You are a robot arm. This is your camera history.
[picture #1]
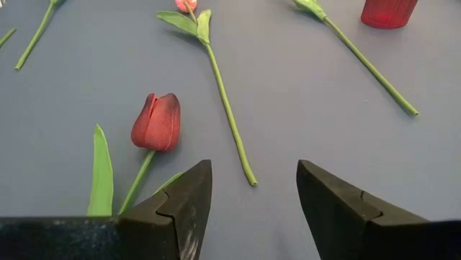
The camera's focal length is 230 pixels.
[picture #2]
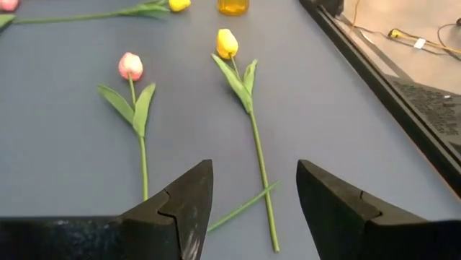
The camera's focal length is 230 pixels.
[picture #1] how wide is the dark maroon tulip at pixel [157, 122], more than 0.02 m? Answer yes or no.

yes

